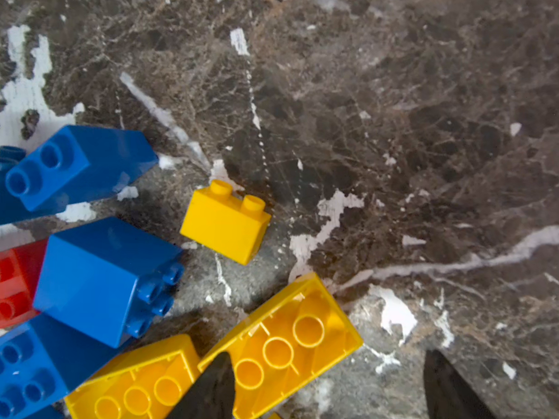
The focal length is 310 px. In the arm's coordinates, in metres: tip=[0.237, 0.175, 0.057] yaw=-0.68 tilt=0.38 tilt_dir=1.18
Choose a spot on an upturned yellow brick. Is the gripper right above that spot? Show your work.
Upturned yellow brick: at (294, 346)
Where the gripper would land: (336, 317)
Gap right in the image ≈ -0.018 m
Gap up in the image ≈ -0.013 m
Image right, in the arm's axes = (cos(yaw), sin(yaw)) = (cos(-0.68), sin(-0.68)) = (0.778, -0.629)
Image up, in the arm's axes = (-sin(yaw), cos(yaw)) = (0.629, 0.778)
Move = gap right * image right + gap up * image up = -0.018 * (0.778, -0.629) + (-0.013) * (0.629, 0.778) = (-0.022, 0.001) m
Target = tip + move = (0.237, 0.175) + (-0.022, 0.001) = (0.215, 0.176) m
Length of the move = sqrt((-0.022)^2 + 0.001^2) = 0.022 m
Lined up (within 0.02 m)? 0.022 >= 0.02, so no
